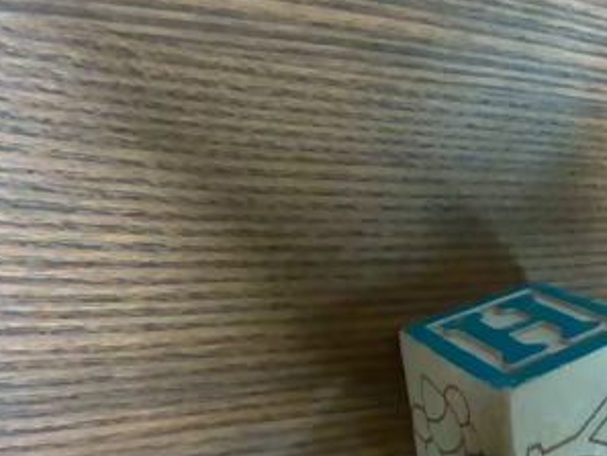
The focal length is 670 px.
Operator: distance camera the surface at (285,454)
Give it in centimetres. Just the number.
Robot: 10.6
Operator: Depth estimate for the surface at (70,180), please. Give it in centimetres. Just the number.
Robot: 9.1
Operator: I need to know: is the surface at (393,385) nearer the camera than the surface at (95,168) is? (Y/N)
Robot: N.
